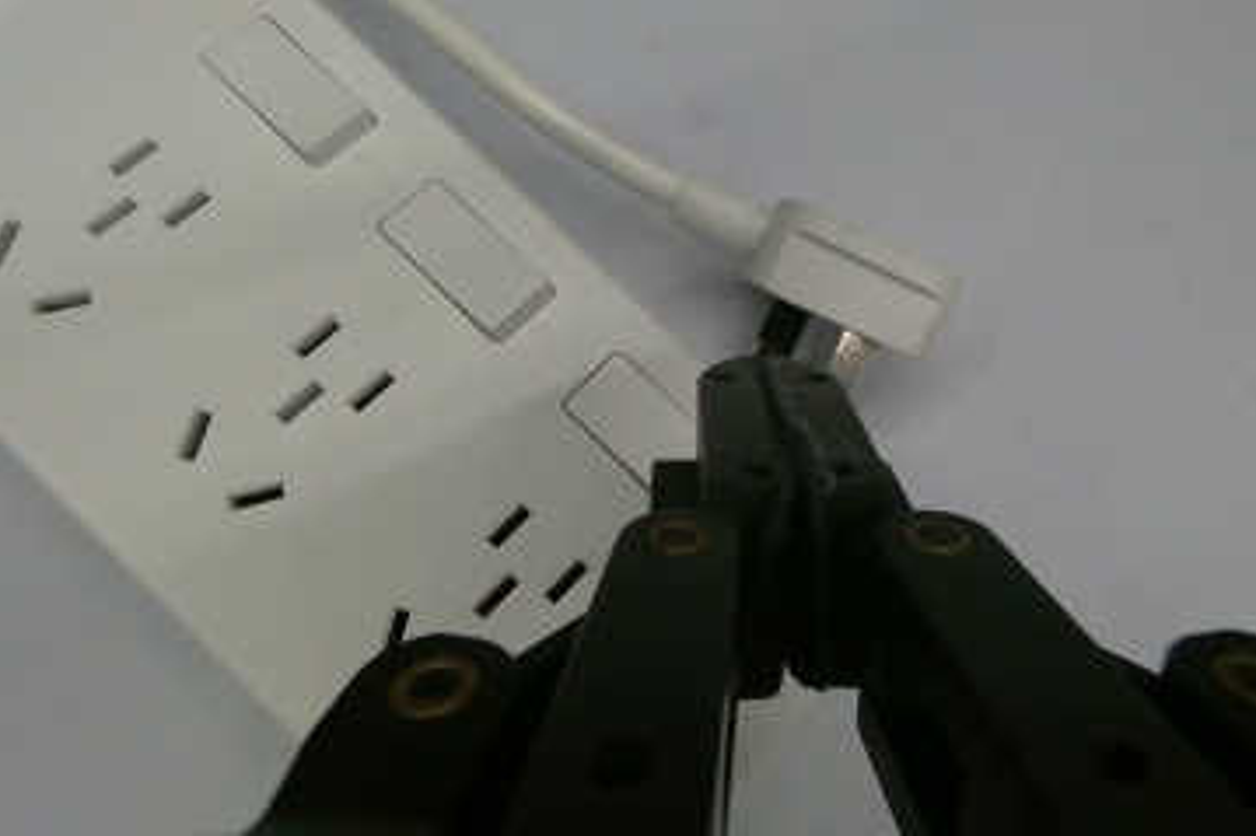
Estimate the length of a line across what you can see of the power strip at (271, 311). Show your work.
Real size ≈ 8.5 cm
Edges: (73, 510), (454, 129)
Size in the image = sqrt((454 - 73)^2 + (510 - 129)^2) = 539 px
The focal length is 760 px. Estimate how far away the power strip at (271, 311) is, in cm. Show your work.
Distance from the camera = focal length * real size / size in the image = 760 * 8.5 / 539 = 12.0 cm
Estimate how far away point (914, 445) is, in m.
0.159
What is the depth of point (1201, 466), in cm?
16.8
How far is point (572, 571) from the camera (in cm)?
12.0
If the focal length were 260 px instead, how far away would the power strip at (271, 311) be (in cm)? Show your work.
Distance from the camera = focal length * real size / size in the image = 260 * 8.5 / 539 = 4.1 cm
